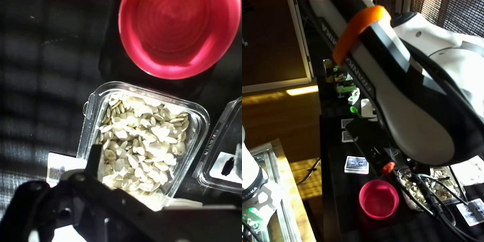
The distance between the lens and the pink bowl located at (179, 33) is 28.2 centimetres.
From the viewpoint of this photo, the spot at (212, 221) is 8.9 centimetres away.
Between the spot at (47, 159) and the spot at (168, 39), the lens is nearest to the spot at (168, 39).
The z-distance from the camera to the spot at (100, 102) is 27.7 centimetres.
